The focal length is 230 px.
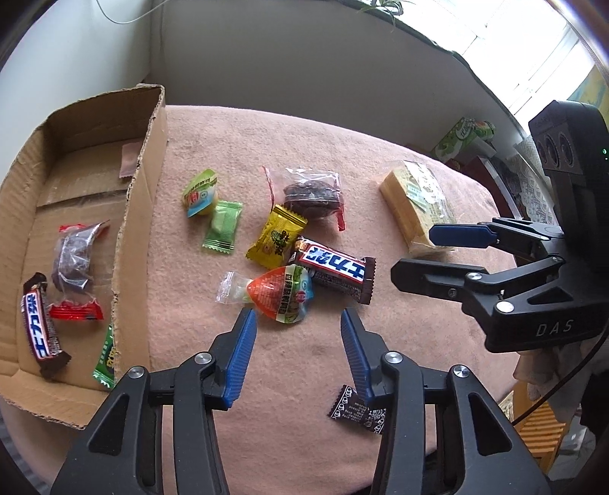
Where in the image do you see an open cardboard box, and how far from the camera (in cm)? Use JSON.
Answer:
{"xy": [143, 190], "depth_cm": 12.6}

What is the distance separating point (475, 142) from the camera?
0.663 metres

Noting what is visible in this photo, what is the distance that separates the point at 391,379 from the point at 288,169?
0.166 m

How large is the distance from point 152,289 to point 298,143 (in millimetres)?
212

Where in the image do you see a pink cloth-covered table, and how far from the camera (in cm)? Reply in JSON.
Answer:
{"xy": [304, 366], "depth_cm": 15.6}

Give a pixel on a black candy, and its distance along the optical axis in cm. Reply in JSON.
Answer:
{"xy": [356, 409], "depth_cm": 14.3}

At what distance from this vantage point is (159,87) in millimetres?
145

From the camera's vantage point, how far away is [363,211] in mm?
238

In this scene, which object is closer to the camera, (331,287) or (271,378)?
(271,378)

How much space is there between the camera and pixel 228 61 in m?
0.478

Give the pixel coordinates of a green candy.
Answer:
(106,356)

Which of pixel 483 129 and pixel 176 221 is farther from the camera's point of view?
pixel 483 129

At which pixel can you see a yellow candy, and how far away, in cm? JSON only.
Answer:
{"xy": [277, 236], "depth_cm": 17.4}

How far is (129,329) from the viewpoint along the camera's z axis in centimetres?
9.1

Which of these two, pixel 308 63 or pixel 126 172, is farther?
pixel 308 63

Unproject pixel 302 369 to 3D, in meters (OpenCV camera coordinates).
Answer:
(-0.001, 0.088, 0.154)

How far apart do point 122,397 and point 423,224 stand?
26.3 cm

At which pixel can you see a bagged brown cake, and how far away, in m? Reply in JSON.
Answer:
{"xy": [312, 196], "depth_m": 0.184}

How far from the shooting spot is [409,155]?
32.6cm

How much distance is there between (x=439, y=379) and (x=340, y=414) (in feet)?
0.380

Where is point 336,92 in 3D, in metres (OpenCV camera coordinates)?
(0.103, -0.493, 0.621)

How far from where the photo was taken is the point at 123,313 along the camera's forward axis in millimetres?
85

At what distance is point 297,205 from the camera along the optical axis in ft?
0.600
